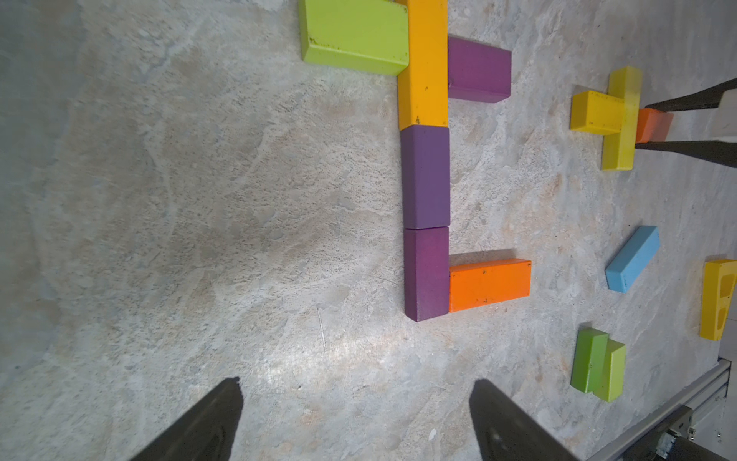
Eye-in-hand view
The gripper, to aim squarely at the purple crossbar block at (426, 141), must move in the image up.
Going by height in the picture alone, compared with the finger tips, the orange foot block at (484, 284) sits higher.
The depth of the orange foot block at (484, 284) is 7.6 inches.
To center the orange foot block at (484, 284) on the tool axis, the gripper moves 3.7 inches right and 1.0 inches down.
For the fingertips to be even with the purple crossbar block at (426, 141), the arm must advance 4.1 inches.
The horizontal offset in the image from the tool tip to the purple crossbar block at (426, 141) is 1.6 inches right.
